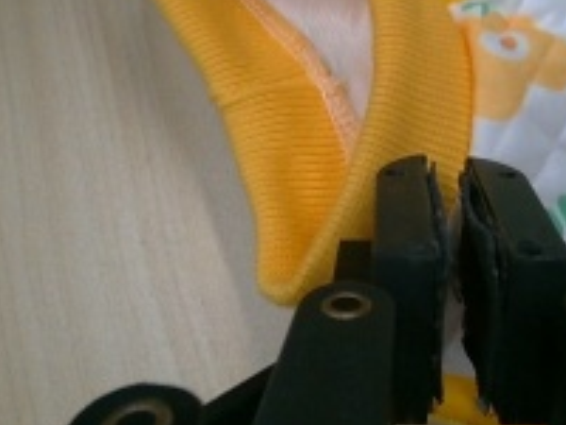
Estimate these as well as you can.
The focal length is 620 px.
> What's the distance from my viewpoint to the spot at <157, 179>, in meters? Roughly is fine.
0.16 m
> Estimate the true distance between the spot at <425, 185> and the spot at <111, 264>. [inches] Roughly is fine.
4 in
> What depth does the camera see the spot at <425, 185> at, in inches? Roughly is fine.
3 in
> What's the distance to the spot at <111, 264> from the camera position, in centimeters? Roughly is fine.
15 cm
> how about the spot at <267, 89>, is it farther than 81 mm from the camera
Yes
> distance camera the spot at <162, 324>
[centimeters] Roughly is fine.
14 cm
